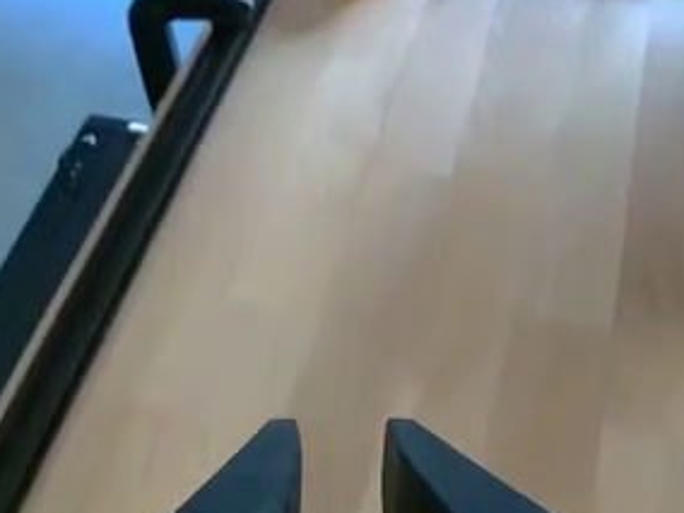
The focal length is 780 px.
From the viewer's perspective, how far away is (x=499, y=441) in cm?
35.7

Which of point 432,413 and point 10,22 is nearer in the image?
point 432,413

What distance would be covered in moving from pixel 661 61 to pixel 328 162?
0.218 metres

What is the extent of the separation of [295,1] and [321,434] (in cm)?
31.9

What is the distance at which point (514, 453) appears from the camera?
13.92 inches

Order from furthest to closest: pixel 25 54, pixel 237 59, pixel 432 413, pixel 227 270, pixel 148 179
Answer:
pixel 25 54, pixel 237 59, pixel 148 179, pixel 227 270, pixel 432 413

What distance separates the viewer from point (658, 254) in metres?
0.421

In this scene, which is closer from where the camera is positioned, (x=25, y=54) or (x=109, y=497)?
(x=109, y=497)

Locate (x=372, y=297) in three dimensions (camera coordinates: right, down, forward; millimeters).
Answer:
(14, 22, 403)

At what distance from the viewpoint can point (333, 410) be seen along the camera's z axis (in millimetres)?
365

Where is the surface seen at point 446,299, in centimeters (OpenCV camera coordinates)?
(5.2, 2.3, 40.3)

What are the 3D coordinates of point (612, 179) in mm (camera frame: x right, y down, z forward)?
(148, -42, 451)

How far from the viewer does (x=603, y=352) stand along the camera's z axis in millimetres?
385

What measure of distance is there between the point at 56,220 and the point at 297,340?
0.607 meters

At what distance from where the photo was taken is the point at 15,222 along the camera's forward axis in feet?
5.001

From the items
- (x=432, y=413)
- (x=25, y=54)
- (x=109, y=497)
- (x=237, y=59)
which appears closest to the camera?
(x=109, y=497)

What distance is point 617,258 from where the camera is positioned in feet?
1.373

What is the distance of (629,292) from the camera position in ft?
1.332

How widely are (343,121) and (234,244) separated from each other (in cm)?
10.9

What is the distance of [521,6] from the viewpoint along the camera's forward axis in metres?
0.542

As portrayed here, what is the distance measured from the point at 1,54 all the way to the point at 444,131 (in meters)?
1.689

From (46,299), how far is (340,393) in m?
0.561

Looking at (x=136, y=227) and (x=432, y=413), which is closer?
(x=432, y=413)
